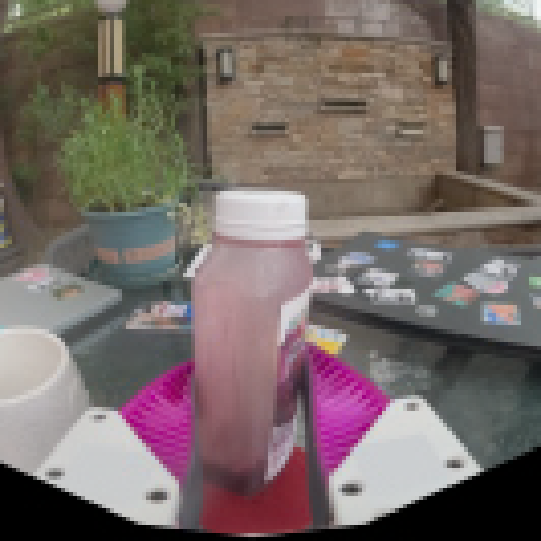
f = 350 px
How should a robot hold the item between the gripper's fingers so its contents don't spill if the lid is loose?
Keep it upright
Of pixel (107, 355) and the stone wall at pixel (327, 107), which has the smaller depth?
Pixel (107, 355)
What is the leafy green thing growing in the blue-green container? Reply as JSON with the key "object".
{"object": "potted plant"}
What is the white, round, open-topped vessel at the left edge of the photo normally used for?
It is normally used for holding drinks.
